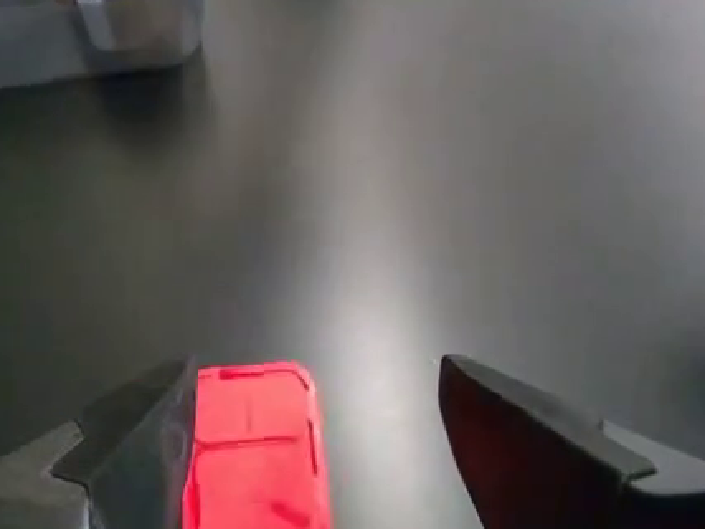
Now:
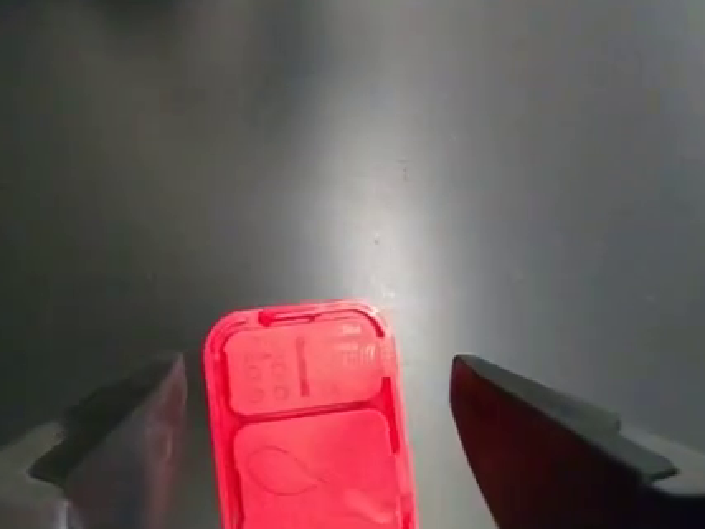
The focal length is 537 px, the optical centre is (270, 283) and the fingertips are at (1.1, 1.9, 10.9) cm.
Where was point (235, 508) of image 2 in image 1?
[194, 515]
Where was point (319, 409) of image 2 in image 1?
[260, 441]
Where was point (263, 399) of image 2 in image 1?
[219, 431]
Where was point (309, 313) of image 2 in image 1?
[255, 371]
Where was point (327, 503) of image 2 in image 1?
[263, 514]
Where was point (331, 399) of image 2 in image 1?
[269, 434]
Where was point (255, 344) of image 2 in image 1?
[215, 392]
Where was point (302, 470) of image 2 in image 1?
[246, 487]
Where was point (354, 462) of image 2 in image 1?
[284, 482]
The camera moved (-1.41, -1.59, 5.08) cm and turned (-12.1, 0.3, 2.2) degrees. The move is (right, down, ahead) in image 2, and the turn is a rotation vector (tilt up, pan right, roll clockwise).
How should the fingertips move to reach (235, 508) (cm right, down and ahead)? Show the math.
Same point in image 1: (194, 515)
Lens distortion: small
Without the rotation = (194, 515) rotated by (12.1, -0.3, -2.2) degrees = (202, 393)
Disparity in y = 393 - 508 = -115 px
Pixels from centre = 393 - 283 = 110 px
Depth = (focal length * move down - pixels from centre * move ahead) / disparity = (537 * (-1.59) - 110 * 5.08) / (-115) = (-853.83 - 558.8) / (-115) = -1412.63 / (-115) = 12.3 cm
Right of the camera = (x - centre x) * depth / focal length = (235 - 270) * 12.3 / 537 = -0.8 cm
Down from the camera = (y - centre y) * depth / focal length = (508 - 283) * 12.3 / 537 = 5.2 cm
Offset = (right, down, depth) - fingertips = (-0.8, 5.2, 12.3) - (1.1, 1.9, 10.9) = (-1.9, 3.3, 1.4) cm
Between the fingers? no
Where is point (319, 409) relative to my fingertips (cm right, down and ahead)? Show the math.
Same point in image 1: (260, 441)
Lens distortion: small
Without the rotation = (260, 441) rotated by (12.1, -0.3, -2.2) degrees = (261, 324)
Disparity in y = 324 - 409 = -85 px
Pixels from centre = 324 - 283 = 41 px
Depth = (focal length * move down - pixels from centre * move ahead) / disparity = (537 * (-1.59) - 41 * 5.08) / (-85) = (-853.83 - 208.28) / (-85) = -1062.11 / (-85) = 12.5 cm
Right of the camera = (x - centre x) * depth / focal length = (319 - 270) * 12.5 / 537 = 1.1 cm
Down from the camera = (y - centre y) * depth / focal length = (409 - 283) * 12.5 / 537 = 2.9 cm
Offset = (right, down, depth) - fingertips = (1.1, 2.9, 12.5) - (1.1, 1.9, 10.9) = (0.0, 1.0, 1.6) cm
Between the fingers? maybe
